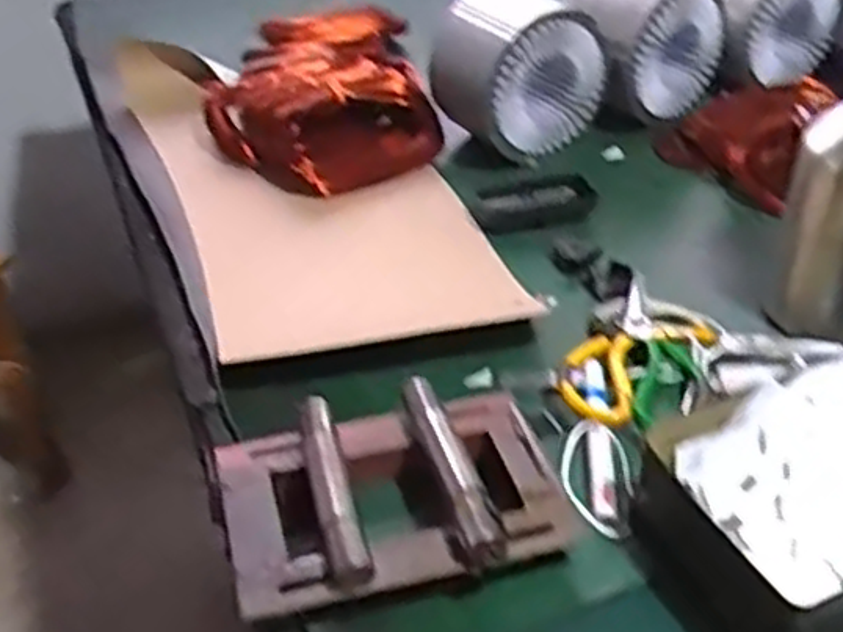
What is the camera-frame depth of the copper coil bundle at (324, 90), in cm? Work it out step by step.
Edge pixels: (204, 120), (442, 120)
Physical size parallel to the image plane ~ 26.3 cm
Size in pixels = 442 - 204 = 238 px
Focal length ~ 980 px
Depth = focal length * physical size / size in pixels = 980 * 26.3 / 238 = 108.3 cm
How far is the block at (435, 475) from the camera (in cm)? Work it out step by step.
Edge pixels: (225, 536), (553, 466)
Physical size parallel to the image plane ~ 20.2 cm
Size in pixels = sqrt((553 - 225)**2 + (536 - 466)**2) = 335 px
Depth = focal length * physical size / size in pixels = 980 * 20.2 / 335 = 59.1 cm
